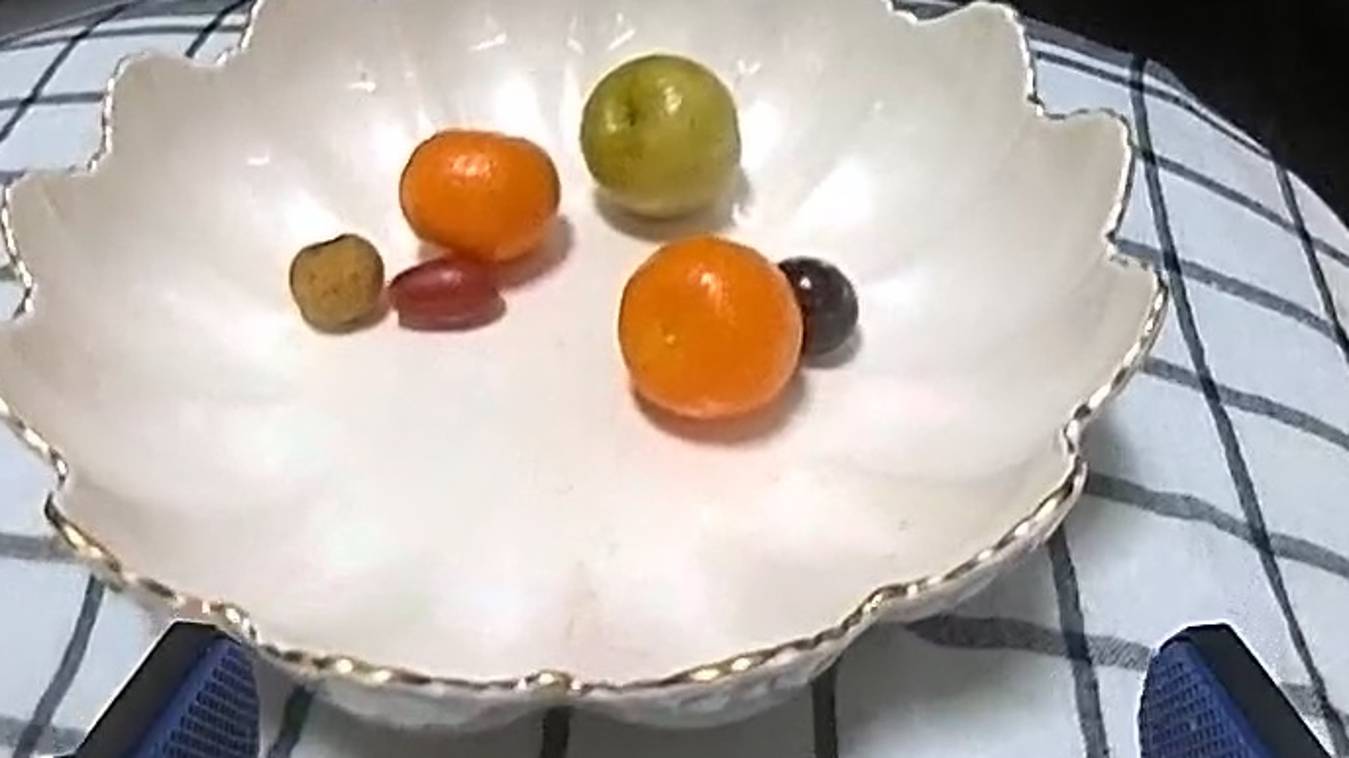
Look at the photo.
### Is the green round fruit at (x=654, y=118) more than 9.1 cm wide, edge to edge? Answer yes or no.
No

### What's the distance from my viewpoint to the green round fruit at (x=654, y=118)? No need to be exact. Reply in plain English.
Seen from the camera, the green round fruit at (x=654, y=118) lies at a depth of 34 cm.

